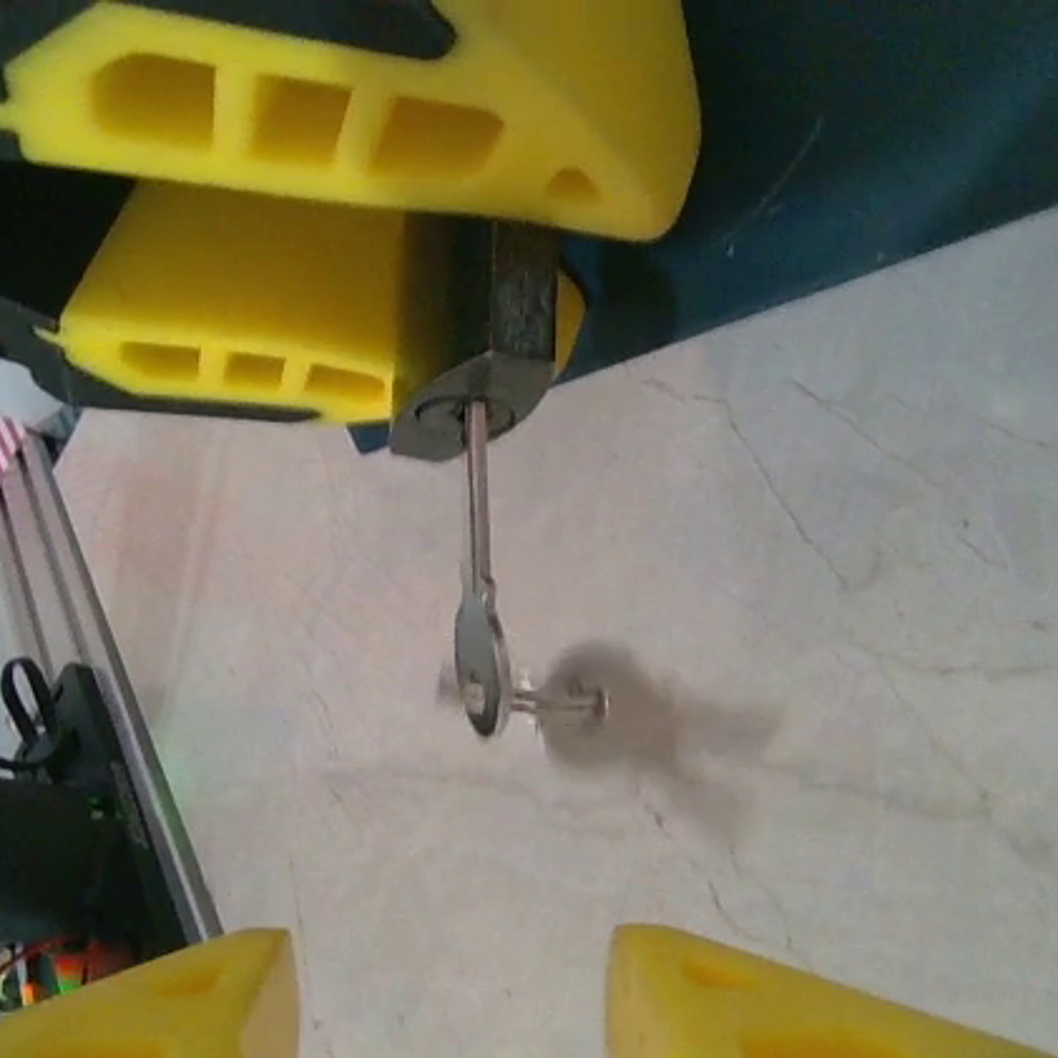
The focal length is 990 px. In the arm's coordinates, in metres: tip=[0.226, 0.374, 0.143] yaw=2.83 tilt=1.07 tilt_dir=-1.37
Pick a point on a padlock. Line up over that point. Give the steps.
Padlock: at (513, 297)
Going straight down, the gripper lands at: (926, 999)
Error right in the picture ≈ 0.020 m, after correcting for the viewing angle (in raw pixels, the point is left of the landing spot)
Error up in the picture ≈ 0.062 m
Picture right, in the arm's axes = (cos(yaw), sin(yaw)) = (cos(2.83), sin(2.83)) = (-0.952, 0.307)
Picture up, in the arm's axes = (-sin(yaw), cos(yaw)) = (-0.307, -0.952)
Move = error right × picture right + error up × picture up = 0.020 × (-0.952, 0.307) + 0.062 × (-0.307, -0.952) = (-0.038, -0.053) m
Goal = tip + move = (0.226, 0.374) + (-0.038, -0.053) = (0.188, 0.321) m
Distance to move = √((-0.038)² + (-0.053)²) = 0.065 m
Lined up before moving (within 0.02 m)? 0.065 ≥ 0.02, so no
